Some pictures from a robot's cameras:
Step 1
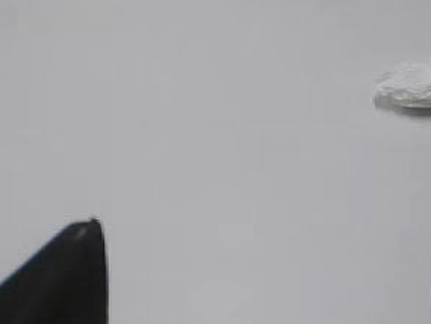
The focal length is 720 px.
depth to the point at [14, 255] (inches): 16.1
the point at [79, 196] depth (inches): 16.9
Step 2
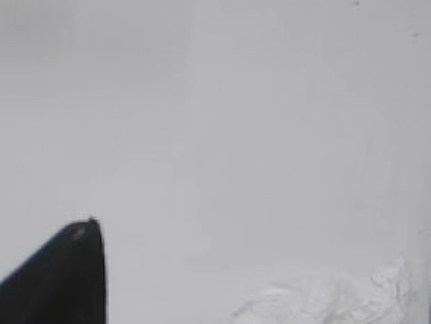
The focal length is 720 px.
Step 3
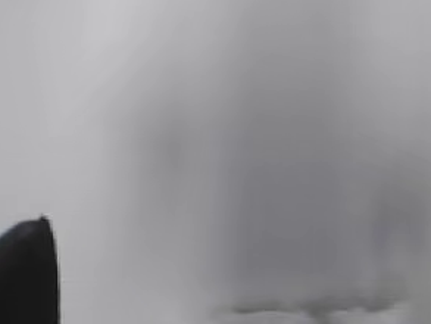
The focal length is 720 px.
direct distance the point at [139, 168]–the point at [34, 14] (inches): 2.8
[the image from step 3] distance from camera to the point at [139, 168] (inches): 11.4
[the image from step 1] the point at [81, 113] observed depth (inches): 18.4
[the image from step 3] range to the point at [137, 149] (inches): 11.3
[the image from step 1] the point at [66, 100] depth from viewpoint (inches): 18.7
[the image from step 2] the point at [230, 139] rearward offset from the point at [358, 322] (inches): 2.4
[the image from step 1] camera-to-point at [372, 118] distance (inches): 17.8
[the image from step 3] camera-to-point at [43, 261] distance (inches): 4.5
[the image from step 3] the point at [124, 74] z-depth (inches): 11.1
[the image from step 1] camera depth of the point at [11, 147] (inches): 17.8
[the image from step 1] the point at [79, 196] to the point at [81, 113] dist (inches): 2.6
